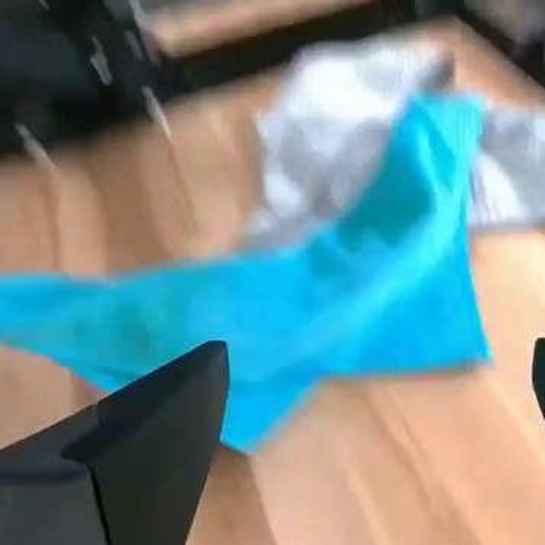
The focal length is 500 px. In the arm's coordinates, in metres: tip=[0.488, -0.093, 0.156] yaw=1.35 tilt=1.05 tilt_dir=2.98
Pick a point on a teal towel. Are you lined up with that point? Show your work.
Teal towel: pixel (348, 304)
Spot straight below the gripper: (395, 528)
Offset right in the picture ≈ -0.018 m
Offset up in the picture ≈ 0.119 m
Picture right, in the arm's axes = (cos(yaw), sin(yaw)) = (cos(1.35), sin(1.35)) = (0.219, 0.976)
Picture up, in the arm's axes = (-sin(yaw), cos(yaw)) = (-0.976, 0.219)
Move = offset right × picture right + offset up × picture up = -0.018 × (0.219, 0.976) + 0.119 × (-0.976, 0.219) = (-0.120, 0.008) m
Goal = tip + move = (0.488, -0.093) + (-0.120, 0.008) = (0.368, -0.085) m
Distance to move = √((-0.120)² + 0.008²) = 0.120 m
Lined up (within 0.02 m)? 0.120 ≥ 0.02, so no
